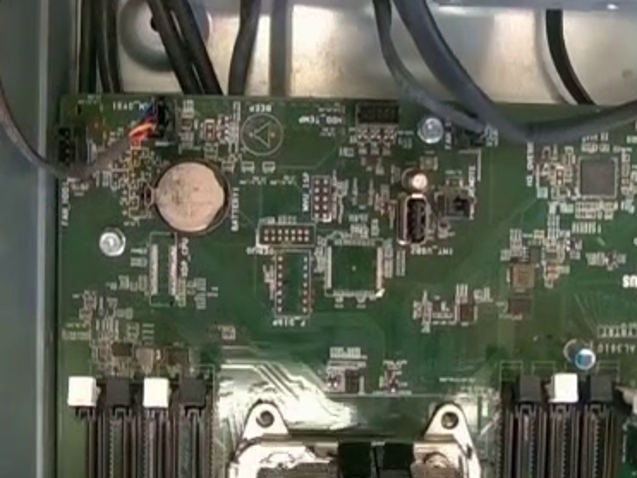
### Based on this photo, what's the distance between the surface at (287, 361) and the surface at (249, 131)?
7.0 cm

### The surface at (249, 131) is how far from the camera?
20.3 cm

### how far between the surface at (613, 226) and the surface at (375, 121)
8.0 cm

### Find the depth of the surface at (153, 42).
21.5 cm

